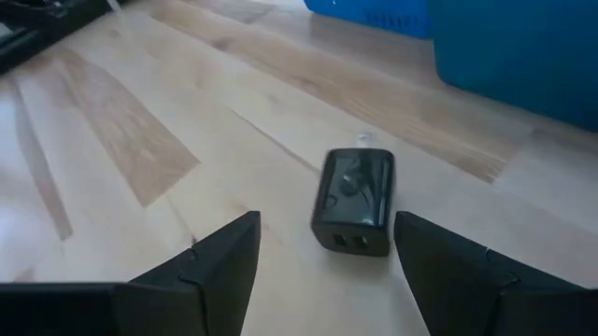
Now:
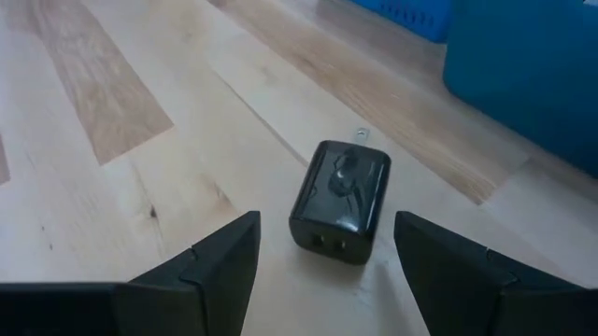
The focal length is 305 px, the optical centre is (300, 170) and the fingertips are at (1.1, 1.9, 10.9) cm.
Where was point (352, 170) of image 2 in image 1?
[357, 171]
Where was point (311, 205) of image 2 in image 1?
[328, 209]
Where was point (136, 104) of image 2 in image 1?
[165, 149]
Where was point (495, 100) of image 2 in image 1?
[490, 82]
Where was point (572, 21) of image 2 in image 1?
out of view
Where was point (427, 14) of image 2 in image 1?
[410, 15]
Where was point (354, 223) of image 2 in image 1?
[370, 218]
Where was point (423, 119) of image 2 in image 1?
[426, 113]
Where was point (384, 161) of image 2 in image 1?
[387, 159]
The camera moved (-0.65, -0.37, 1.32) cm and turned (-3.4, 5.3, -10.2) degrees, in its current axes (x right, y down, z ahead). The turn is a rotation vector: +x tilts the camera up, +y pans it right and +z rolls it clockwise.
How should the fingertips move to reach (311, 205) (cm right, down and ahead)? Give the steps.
In image 1: (328, 209)
Lens distortion: small
Without the rotation = (328, 209) rotated by (3.4, -5.3, 10.2) degrees = (294, 193)
Parallax in x = 294 - 311 = -17 px
Pixels from centre = 294 - 300 = -6 px
Depth = (focal length · move right - pixels from centre · move ahead) / parallax = (305 · (-0.65) - (-6) · 1.32) / (-17) = (-198.25 - (-7.92)) / (-17) = -190.33 / (-17) = 11.2 cm
Right of the camera = (x - centre x) · depth / focal length = (311 - 300) · 11.2 / 305 = 0.4 cm
Down from the camera = (y - centre y) · depth / focal length = (205 - 170) · 11.2 / 305 = 1.3 cm
From the fingertips = (right, down, depth) - fingertips = (0.4, 1.3, 11.2) - (1.1, 1.9, 10.9) = (-0.7, -0.6, 0.3) cm
Between the fingers? yes
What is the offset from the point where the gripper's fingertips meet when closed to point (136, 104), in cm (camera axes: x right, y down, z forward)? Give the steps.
In image 1: (165, 149)
Lens distortion: small
Without the rotation = (165, 149) rotated by (3.4, -5.3, 10.2) degrees = (136, 102)
Parallax in y = 102 - 104 = -2 px, too small to triangulate
Estimated depth ≈ 19.8 cm
Right of the camera = (x - centre x) · depth / focal length = (136 - 300) · 19.8 / 305 = -10.6 cm
Down from the camera = (y - centre y) · depth / focal length = (104 - 170) · 19.8 / 305 = -4.3 cm
From the fingertips = (right, down, depth) - fingertips = (-10.6, -4.3, 19.8) - (1.1, 1.9, 10.9) = (-11.7, -6.2, 8.9) cm
Between the fingers? no
